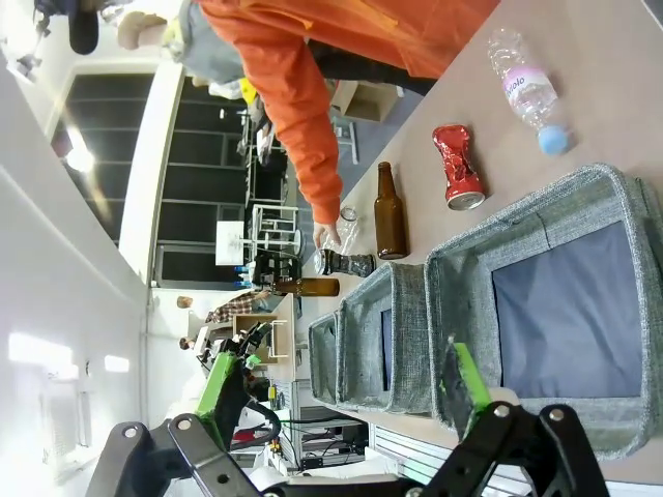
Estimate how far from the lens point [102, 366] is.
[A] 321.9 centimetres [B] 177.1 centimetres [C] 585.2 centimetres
[A] 321.9 centimetres
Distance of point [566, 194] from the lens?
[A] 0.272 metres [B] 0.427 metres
[A] 0.272 metres
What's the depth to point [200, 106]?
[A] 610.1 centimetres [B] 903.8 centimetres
[A] 610.1 centimetres
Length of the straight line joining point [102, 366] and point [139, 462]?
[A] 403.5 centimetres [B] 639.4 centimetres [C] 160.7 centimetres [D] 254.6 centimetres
[A] 403.5 centimetres
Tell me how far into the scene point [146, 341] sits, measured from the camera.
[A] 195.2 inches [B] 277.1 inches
[A] 195.2 inches
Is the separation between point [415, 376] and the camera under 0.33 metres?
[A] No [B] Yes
[A] No
